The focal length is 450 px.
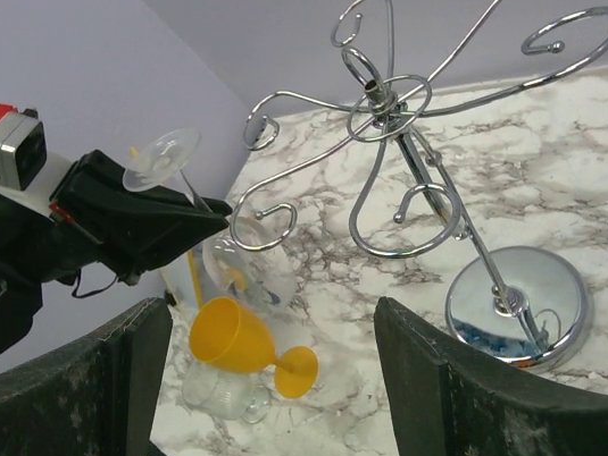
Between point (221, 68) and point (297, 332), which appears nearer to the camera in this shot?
point (297, 332)

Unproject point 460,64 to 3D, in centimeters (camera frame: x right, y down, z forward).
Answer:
(24.4, -25.6, 71.2)

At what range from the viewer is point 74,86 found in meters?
0.800

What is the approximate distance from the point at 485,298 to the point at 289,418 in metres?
0.297

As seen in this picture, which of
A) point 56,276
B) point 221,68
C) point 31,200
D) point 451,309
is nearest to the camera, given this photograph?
point 31,200

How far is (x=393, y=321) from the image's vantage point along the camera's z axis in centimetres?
12.2

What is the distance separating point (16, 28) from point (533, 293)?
863 millimetres

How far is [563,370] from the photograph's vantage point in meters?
0.437

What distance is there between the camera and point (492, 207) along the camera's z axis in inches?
22.93

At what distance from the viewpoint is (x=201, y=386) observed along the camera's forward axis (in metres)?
0.676

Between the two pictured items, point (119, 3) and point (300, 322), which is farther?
point (119, 3)

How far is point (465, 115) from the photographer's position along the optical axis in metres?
0.700

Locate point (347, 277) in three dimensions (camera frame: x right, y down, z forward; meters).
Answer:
(0.064, 0.074, 0.661)

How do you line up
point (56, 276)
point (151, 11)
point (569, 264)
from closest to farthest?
1. point (56, 276)
2. point (569, 264)
3. point (151, 11)

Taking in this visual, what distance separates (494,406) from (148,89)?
3.135 feet

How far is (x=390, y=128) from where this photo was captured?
0.287 m

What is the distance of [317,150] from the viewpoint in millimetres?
877

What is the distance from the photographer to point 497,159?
24.39 inches

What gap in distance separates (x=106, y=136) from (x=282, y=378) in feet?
1.859

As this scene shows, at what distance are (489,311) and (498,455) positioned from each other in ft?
1.541

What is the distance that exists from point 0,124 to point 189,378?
53.4cm

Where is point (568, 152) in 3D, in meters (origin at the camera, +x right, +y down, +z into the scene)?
(0.327, -0.093, 0.562)
